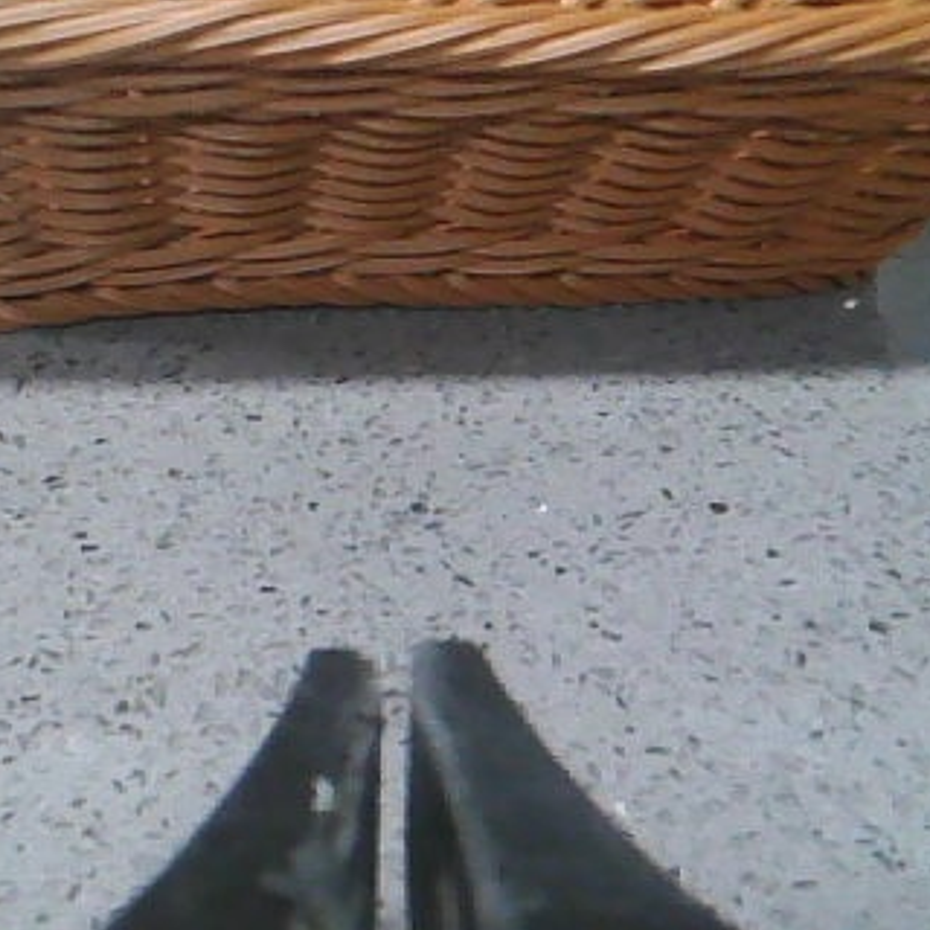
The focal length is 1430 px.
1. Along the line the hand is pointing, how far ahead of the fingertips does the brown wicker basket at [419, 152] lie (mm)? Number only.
117
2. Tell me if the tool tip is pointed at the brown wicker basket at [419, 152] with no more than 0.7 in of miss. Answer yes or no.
no
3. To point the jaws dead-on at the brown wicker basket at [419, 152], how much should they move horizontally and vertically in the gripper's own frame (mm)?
right 6 and up 33
